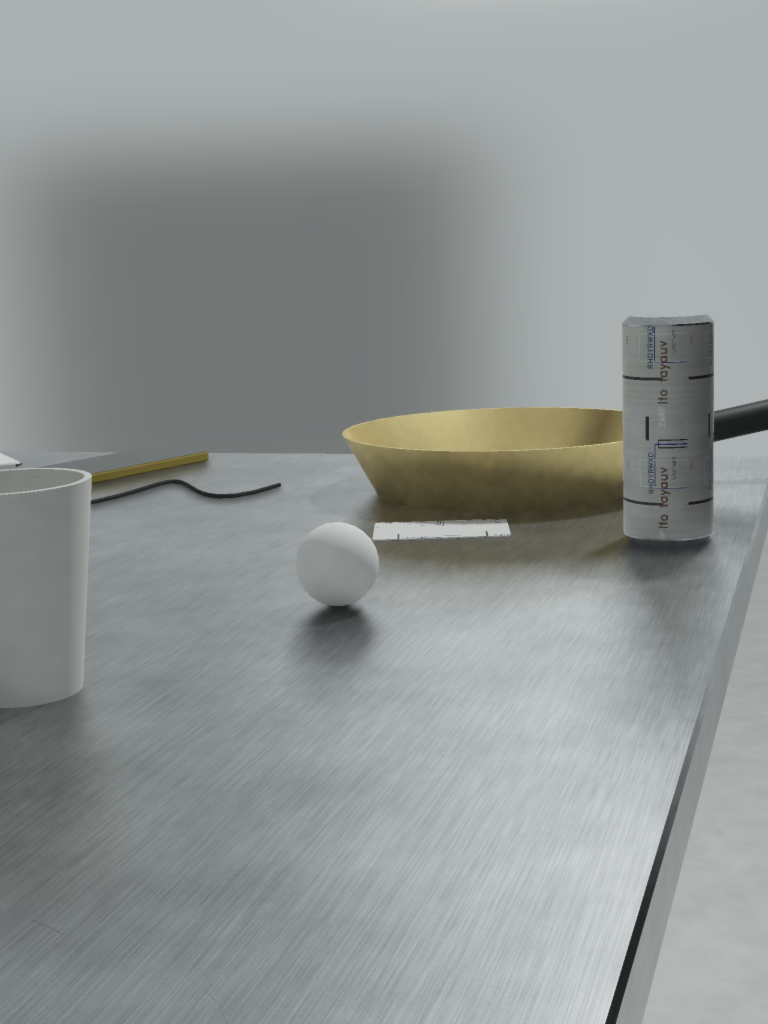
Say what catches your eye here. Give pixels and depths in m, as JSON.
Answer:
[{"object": "card", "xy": [441, 529], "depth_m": 0.945}, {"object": "phone", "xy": [134, 462], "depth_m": 1.235}]

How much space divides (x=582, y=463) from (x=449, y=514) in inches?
3.74

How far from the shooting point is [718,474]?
111.4cm

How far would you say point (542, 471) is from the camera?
0.98 meters

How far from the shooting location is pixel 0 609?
603 mm

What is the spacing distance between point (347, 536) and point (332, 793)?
25.4cm

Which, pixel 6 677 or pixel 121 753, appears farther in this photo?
pixel 6 677

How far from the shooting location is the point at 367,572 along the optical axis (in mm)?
748

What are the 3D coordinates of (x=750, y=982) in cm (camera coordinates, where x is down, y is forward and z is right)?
(56.7, 179.0, 44.2)

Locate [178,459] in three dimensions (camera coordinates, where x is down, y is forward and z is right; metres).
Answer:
(-0.044, 1.255, -0.174)

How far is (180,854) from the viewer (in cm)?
46.2

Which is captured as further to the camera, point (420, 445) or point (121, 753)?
point (420, 445)

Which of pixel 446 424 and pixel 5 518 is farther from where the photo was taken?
pixel 446 424

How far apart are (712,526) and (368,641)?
0.922 ft

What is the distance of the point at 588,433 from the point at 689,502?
305mm

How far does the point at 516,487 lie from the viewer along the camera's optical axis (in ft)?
3.23

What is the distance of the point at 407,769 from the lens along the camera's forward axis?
52.7 cm

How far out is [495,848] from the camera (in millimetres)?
457
